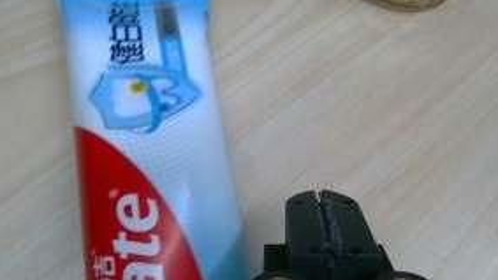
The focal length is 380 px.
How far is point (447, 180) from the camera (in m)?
0.150
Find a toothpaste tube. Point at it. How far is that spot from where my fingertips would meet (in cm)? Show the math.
Where the fingertips would meet: pixel (317, 222), depth ≈ 11.4 cm
Toothpaste tube: pixel (168, 266), depth ≈ 9.6 cm
Ahead = object depth − fingertip depth = 9.6 − 11.4 = -1.8 cm
Right of the fingertips ≈ -3.9 cm
Down from the fingertips ≈ 1.0 cm
Straight-line distance = √(ahead² + right² + down²) = √((-1.8)² + (-3.9)² + 1.0²) = 4.4 cm
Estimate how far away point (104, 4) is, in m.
0.135
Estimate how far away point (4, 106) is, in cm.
13.1
